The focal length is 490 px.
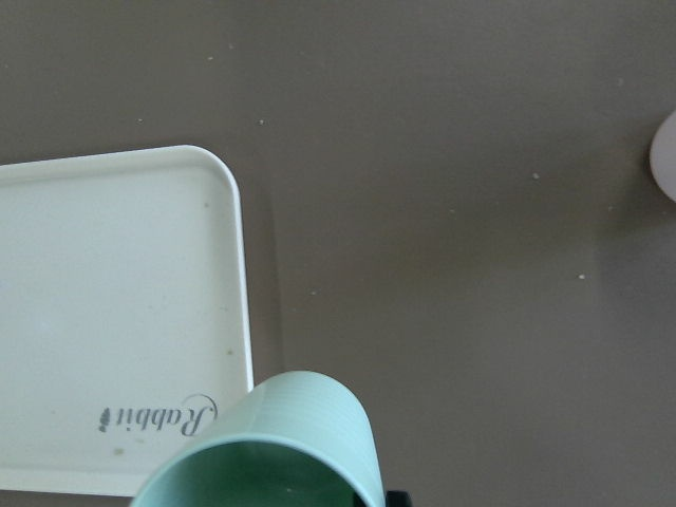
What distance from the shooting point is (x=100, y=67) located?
1.062 feet

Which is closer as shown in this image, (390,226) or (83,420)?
(390,226)

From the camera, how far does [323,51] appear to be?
29.3 centimetres

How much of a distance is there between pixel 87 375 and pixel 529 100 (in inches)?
12.97

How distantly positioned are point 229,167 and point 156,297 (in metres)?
0.098

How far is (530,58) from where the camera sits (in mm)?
270

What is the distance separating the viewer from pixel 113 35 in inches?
12.64

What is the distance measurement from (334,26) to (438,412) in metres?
0.237

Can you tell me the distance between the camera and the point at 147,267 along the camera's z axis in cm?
32.0

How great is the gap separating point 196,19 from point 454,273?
225 mm

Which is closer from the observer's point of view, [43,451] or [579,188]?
[579,188]

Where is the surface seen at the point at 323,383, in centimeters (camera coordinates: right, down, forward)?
(-0.7, 5.5, 20.4)

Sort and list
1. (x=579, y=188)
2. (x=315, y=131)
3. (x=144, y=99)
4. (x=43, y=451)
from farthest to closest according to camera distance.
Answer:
(x=43, y=451), (x=144, y=99), (x=315, y=131), (x=579, y=188)

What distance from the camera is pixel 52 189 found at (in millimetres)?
332

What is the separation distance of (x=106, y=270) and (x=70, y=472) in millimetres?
143

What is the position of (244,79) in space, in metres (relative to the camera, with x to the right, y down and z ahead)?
(-0.059, -0.107, 0.304)

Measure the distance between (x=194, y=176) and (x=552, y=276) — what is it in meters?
0.223

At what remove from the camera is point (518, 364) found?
0.909 ft

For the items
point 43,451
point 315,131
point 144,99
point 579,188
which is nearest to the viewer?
point 579,188

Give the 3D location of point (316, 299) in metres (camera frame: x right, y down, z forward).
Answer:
(-0.014, 0.029, 0.299)

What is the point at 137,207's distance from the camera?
320 millimetres

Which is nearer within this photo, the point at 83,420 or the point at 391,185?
the point at 391,185

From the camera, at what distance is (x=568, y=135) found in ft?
0.877
